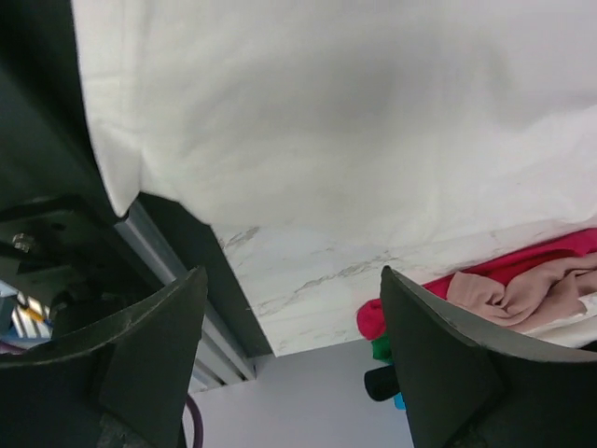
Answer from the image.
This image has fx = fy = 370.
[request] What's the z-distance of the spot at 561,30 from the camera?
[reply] 15cm
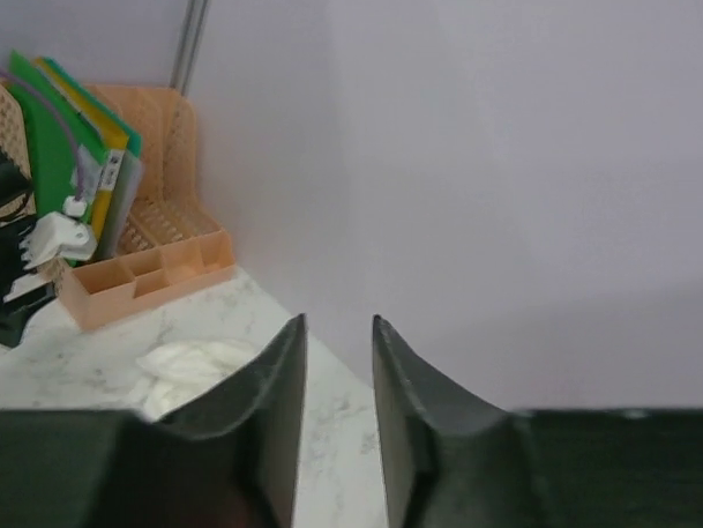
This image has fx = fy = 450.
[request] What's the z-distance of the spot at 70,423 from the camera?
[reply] 3cm
